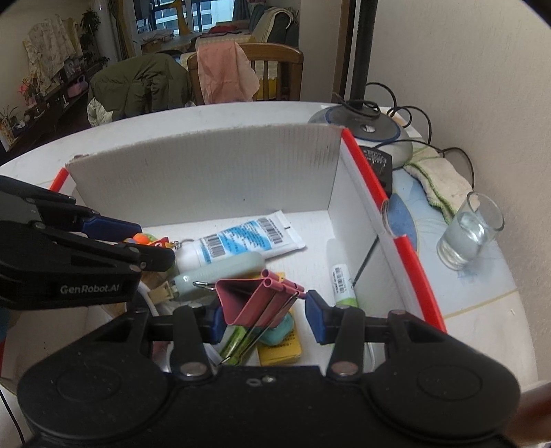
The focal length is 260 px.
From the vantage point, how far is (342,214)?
243mm

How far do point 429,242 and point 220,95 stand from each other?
95.9 centimetres

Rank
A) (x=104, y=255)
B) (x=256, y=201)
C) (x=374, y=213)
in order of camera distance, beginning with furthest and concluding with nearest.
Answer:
(x=256, y=201) > (x=374, y=213) > (x=104, y=255)

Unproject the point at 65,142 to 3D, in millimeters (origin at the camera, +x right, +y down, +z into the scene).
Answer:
(-504, -230, 446)

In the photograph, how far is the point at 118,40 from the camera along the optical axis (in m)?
2.914

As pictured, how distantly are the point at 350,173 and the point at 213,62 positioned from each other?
90.9 cm

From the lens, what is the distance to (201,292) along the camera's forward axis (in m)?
0.185

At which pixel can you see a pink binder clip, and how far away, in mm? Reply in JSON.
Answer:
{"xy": [257, 300], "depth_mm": 119}

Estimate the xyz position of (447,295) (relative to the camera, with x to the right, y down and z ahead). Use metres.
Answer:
(0.189, 0.064, 0.224)

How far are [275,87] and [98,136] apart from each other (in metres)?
1.372

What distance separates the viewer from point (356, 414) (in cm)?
4.1

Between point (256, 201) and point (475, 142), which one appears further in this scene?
point (475, 142)

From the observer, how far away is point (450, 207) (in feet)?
0.922

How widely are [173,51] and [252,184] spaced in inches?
128.03

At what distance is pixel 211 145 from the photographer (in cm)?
21.4

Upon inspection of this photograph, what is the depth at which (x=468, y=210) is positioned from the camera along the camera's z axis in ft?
0.653

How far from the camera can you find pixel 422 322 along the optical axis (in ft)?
0.255

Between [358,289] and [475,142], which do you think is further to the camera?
[475,142]
